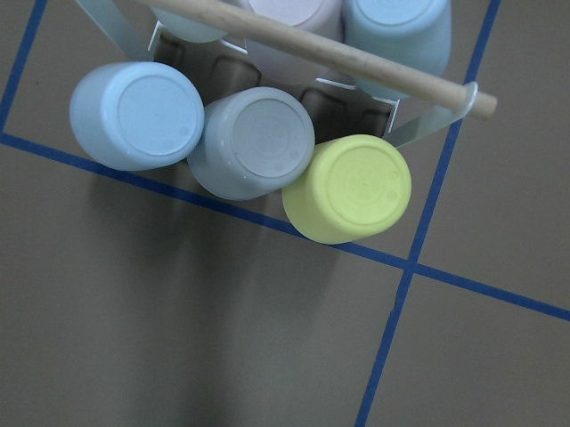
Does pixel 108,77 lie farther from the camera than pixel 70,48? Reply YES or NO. NO.
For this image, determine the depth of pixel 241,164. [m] 0.220
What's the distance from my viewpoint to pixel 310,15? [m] 0.226
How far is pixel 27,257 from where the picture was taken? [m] 0.373
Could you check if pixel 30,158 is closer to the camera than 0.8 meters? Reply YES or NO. YES.
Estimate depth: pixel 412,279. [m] 0.394
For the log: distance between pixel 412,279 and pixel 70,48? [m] 0.382
